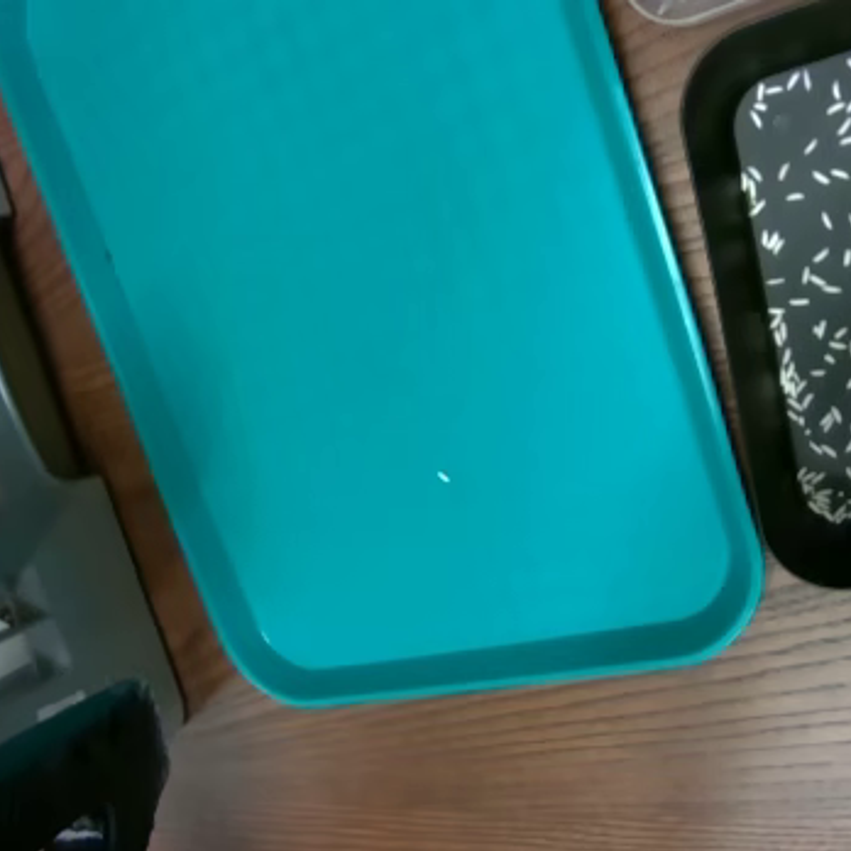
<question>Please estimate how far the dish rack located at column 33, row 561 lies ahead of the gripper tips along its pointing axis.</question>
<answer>11.2 in</answer>
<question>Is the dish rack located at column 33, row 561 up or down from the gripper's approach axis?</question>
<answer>down</answer>
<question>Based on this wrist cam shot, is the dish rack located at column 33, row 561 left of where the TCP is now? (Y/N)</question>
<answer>Y</answer>
